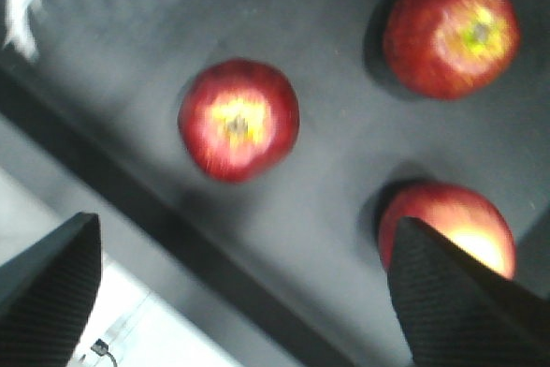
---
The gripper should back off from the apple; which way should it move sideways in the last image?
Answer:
Left
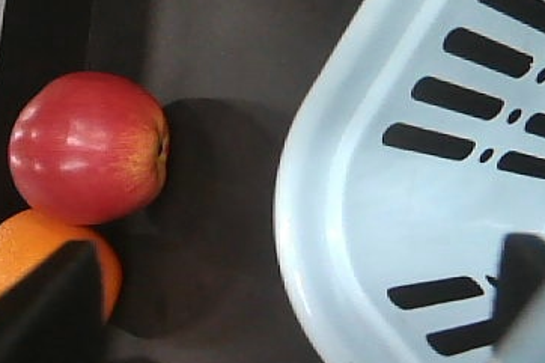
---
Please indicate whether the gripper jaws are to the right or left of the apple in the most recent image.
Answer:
Right
